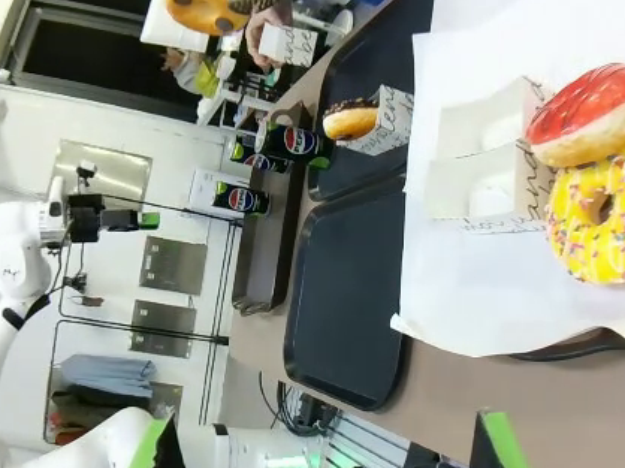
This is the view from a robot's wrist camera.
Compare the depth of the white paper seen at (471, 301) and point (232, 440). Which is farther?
point (232, 440)

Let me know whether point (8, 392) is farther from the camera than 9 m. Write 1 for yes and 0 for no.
0

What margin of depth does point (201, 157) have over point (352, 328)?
3.96 m

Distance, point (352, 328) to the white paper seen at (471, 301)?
0.25 m

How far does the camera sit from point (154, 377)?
4.08 m

